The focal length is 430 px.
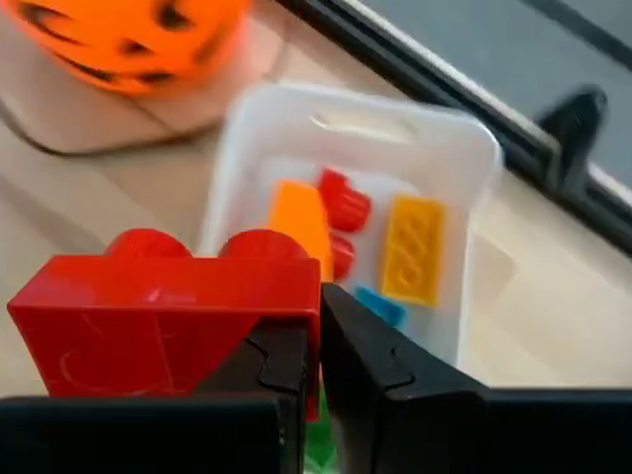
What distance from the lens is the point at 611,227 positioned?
11.93 inches

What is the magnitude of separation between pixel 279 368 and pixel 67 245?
0.257 meters

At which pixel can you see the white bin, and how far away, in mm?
(453, 145), 237 mm

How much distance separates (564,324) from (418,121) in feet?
0.563

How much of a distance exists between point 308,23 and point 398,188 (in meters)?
0.147

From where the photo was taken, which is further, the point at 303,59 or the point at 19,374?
the point at 303,59

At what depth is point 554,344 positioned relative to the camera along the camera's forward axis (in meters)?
0.292

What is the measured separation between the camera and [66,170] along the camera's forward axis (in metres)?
0.279

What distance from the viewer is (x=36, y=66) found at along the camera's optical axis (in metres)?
0.292

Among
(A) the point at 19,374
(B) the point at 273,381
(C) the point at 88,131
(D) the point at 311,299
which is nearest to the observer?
(B) the point at 273,381

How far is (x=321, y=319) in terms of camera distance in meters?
0.093

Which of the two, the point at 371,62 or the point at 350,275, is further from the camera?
the point at 371,62

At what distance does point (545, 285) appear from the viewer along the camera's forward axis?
0.301 metres

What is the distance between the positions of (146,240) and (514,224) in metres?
0.272

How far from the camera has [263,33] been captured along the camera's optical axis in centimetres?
31.9

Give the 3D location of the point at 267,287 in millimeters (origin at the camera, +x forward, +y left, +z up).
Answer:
(89, 10, -11)

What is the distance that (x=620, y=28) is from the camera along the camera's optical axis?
1.106 meters

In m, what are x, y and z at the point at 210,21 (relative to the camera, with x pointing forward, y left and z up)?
(0.238, 0.061, 0.123)
